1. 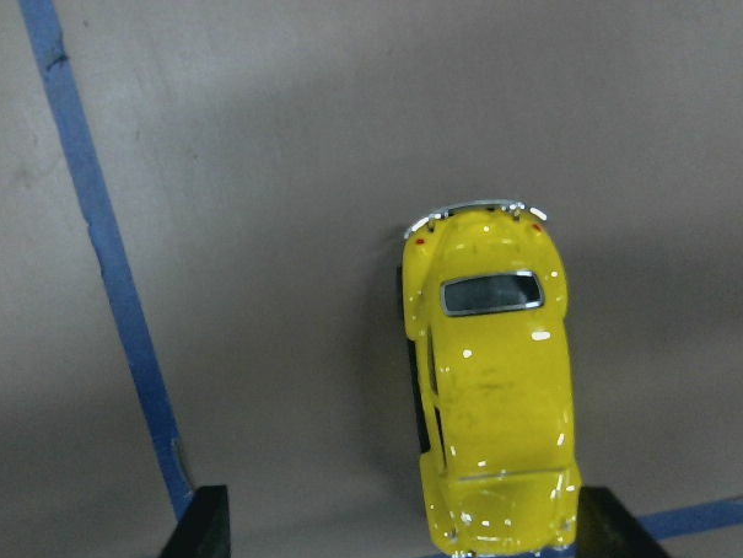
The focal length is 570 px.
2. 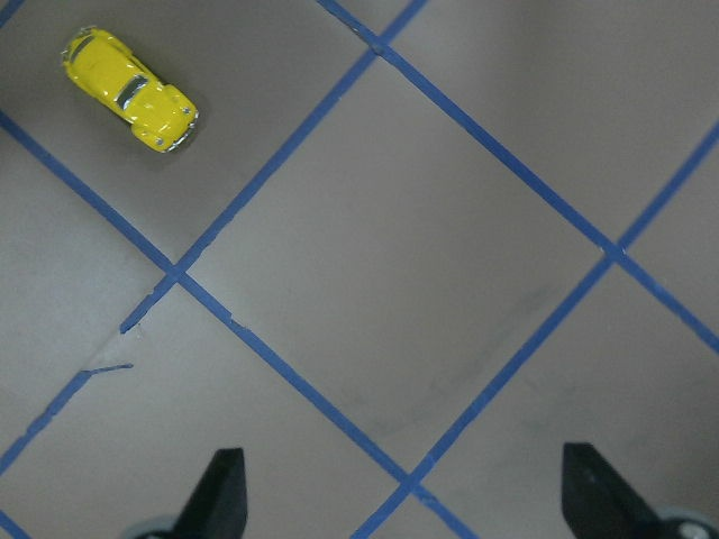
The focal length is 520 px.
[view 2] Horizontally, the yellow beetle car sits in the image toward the left.
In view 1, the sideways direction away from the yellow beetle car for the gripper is left.
